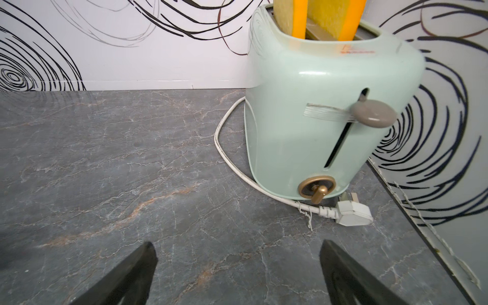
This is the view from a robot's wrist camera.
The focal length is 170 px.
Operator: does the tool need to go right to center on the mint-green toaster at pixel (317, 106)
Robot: Yes
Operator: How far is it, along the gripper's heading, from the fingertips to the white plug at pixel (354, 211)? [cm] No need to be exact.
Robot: 8 centimetres
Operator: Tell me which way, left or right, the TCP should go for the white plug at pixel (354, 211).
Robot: Right
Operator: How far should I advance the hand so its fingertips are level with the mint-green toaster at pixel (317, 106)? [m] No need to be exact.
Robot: 0.06 metres
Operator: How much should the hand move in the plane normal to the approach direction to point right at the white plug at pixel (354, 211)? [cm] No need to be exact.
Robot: Right by 13 centimetres and down by 5 centimetres
